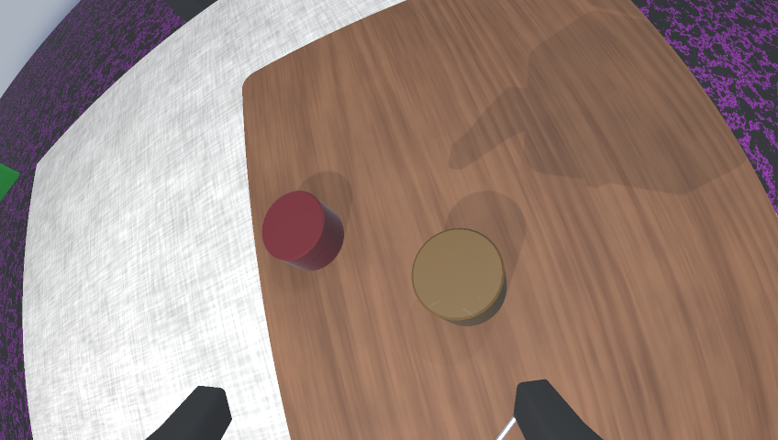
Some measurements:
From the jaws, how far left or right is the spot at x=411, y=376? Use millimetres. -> 22 mm right
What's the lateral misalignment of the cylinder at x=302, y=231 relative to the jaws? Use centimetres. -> 5.4 cm left
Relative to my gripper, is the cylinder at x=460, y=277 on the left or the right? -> Right
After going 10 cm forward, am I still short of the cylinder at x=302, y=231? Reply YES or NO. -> YES
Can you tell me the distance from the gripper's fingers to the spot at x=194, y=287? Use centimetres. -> 29.7 cm
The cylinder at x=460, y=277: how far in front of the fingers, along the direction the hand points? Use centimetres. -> 12.0 cm
